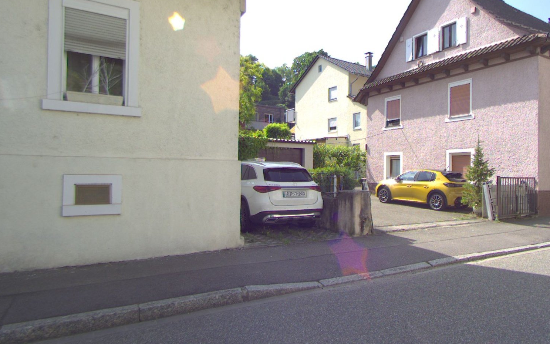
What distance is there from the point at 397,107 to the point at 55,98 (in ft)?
48.1

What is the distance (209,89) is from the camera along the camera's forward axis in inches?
265

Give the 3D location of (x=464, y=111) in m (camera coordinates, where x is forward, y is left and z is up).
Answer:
(13.93, -7.52, 2.31)

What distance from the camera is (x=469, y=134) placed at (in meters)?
13.7

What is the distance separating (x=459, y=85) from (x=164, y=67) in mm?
12247

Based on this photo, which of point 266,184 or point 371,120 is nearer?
point 266,184

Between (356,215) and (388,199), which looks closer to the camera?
(356,215)

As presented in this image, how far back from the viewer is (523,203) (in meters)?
11.6

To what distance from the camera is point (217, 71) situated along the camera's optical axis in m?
6.75

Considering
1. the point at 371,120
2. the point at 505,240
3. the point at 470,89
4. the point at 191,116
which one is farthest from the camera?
the point at 371,120

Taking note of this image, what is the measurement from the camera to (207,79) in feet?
22.0

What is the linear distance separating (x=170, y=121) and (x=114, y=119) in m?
0.87

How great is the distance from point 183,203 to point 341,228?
12.3 feet

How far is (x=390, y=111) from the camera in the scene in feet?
57.3

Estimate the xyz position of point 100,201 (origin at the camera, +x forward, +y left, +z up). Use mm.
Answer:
(5946, 2724, -445)

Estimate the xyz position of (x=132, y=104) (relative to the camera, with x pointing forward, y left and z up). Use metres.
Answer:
(6.16, 2.33, 1.06)

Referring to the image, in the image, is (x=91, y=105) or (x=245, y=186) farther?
(x=245, y=186)

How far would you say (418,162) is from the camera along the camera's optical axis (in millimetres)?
15890

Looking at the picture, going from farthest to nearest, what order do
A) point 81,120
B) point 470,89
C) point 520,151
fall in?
point 470,89 > point 520,151 > point 81,120

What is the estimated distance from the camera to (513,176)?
1115 centimetres

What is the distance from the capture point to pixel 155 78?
6.31 meters

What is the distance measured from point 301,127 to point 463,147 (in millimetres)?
23096

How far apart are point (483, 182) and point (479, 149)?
2.13 m
